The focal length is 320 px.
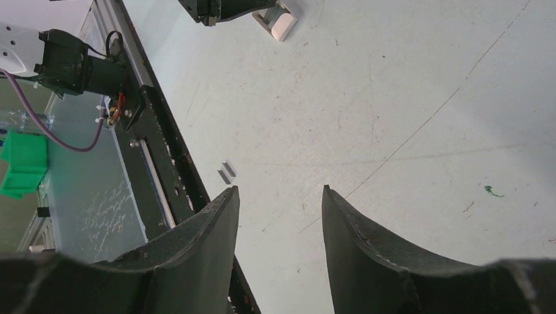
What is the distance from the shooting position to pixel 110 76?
554 millimetres

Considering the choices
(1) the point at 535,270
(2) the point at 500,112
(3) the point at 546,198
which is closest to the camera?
(1) the point at 535,270

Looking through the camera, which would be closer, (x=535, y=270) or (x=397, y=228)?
(x=535, y=270)

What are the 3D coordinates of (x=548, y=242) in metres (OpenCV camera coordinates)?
(0.170, 0.054, 0.193)

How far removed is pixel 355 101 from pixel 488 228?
145 millimetres

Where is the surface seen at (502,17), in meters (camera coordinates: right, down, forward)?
(0.159, -0.099, 0.219)

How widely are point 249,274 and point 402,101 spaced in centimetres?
24.2

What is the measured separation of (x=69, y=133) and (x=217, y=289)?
2.687 feet

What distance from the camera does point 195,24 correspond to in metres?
0.466

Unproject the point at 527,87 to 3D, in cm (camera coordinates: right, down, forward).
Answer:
(16.7, -4.6, 20.7)

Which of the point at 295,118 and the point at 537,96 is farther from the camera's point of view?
the point at 295,118

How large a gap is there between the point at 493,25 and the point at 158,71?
1.522 ft

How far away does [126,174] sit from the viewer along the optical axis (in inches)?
21.72

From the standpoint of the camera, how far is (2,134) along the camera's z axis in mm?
862

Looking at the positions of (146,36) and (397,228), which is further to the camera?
(146,36)

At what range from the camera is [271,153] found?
1.142 ft

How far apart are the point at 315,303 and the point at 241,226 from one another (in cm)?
12.1

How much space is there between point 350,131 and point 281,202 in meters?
0.105

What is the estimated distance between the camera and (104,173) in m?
0.608

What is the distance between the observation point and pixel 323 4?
32.1cm

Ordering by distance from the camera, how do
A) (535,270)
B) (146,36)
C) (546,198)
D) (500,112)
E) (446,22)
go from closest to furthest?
1. (535,270)
2. (546,198)
3. (500,112)
4. (446,22)
5. (146,36)

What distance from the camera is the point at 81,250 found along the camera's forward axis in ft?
2.132

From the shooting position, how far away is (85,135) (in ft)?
2.266
